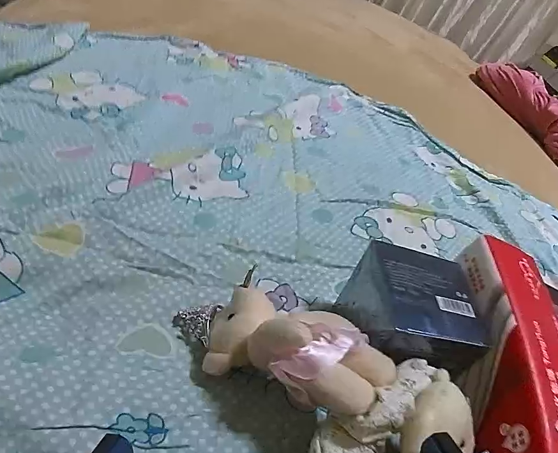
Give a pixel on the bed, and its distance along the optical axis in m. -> 220,18, 0.621 meters
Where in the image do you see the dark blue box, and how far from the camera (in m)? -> 412,299, 0.215 meters
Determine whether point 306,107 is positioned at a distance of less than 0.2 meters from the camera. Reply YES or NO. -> NO
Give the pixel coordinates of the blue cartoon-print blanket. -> 29,242
